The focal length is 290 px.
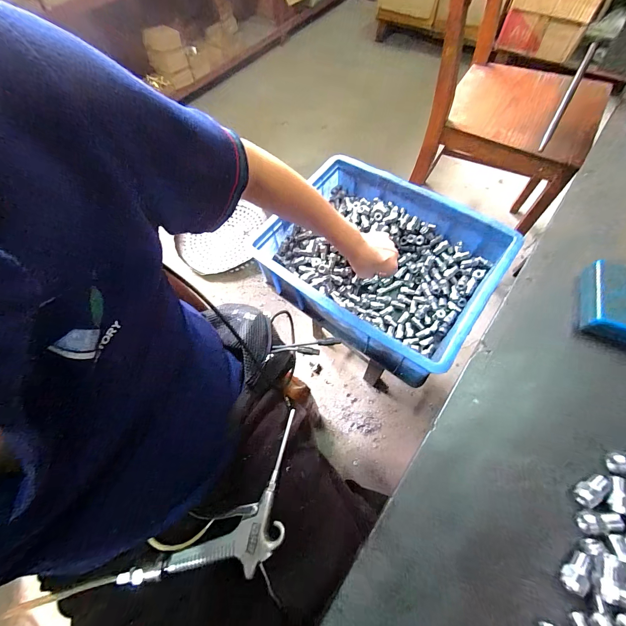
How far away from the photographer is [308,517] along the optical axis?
33.3 cm

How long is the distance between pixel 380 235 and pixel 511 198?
3.553 feet

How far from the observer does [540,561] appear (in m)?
0.26

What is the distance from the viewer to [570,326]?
346mm

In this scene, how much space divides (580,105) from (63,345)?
1141 millimetres

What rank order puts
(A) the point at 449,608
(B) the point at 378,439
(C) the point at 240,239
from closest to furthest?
1. (A) the point at 449,608
2. (B) the point at 378,439
3. (C) the point at 240,239

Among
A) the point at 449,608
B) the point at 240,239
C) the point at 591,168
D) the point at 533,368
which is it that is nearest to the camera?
the point at 449,608

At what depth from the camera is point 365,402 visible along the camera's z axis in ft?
2.89

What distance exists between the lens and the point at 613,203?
0.42 metres

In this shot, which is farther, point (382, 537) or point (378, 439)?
point (378, 439)

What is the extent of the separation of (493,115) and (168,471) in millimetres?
1016

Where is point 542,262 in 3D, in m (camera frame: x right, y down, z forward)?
(0.307, -0.068, 0.387)

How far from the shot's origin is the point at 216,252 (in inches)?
45.37

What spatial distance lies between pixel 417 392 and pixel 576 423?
59.0 centimetres

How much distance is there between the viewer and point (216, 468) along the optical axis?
36.5 cm

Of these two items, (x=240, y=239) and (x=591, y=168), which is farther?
(x=240, y=239)

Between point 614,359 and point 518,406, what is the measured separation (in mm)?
128

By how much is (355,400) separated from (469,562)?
0.62 metres

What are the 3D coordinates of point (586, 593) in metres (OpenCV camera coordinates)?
(0.212, 0.216, 0.233)

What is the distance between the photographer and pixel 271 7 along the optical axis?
1.84 m

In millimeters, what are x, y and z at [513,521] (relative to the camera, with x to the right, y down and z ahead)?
(181, 187, 269)

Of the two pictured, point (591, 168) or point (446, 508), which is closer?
point (446, 508)

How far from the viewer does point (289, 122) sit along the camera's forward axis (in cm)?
180.6
